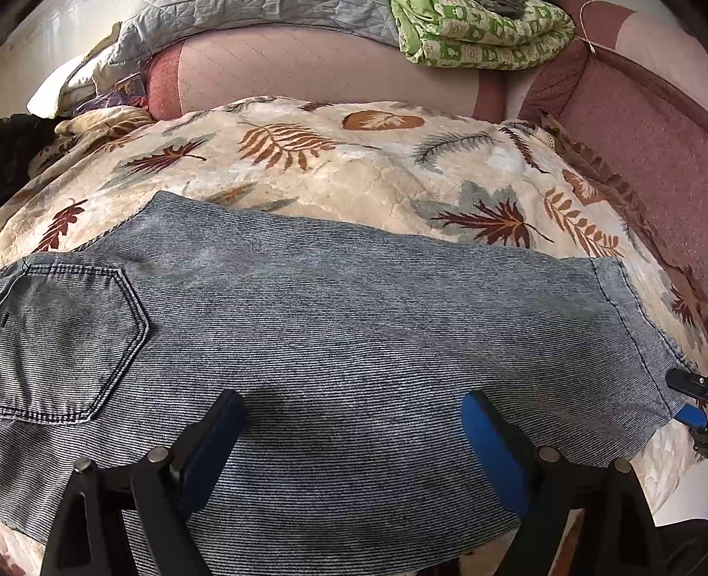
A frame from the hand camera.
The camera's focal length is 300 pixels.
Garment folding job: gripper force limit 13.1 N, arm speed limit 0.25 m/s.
Question: How far into the scene is the pants at [332, 347], counting from the camera (millimetres)?
Answer: It's roughly 136 millimeters from the lens.

Question: The point at [336, 326] closer than 90 millimeters to the lens?
Answer: no

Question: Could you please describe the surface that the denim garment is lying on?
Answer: A cream blanket with a leaf pattern

Question: distance from camera to the leaf blanket at [352, 174] (millimetres)?
Answer: Close to 243 millimeters.

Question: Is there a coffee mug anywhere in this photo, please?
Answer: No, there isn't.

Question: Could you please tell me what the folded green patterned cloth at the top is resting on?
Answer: It is resting on top of the pink cushioned backrest.

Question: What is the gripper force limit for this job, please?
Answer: 13.1 N

Question: Along the viewing direction, how far away is the pink cushion at [323, 73] (millimetres)?
Answer: Maybe 463 millimeters.

